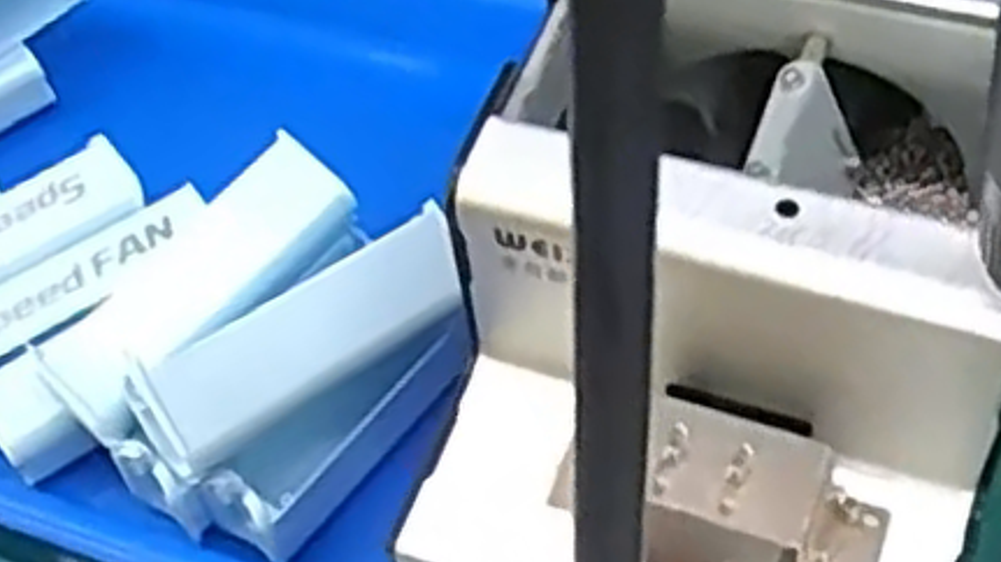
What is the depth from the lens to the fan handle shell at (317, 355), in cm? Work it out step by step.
Edge pixels: (149, 435), (455, 258)
True size across the line of sight ~ 9.9 cm
Apparent size = sqrt((455 - 149)**2 + (435 - 258)**2) = 354 px
Focal length ~ 1400 px
Distance = focal length * true size / apparent size = 1400 * 9.9 / 354 = 39.2 cm
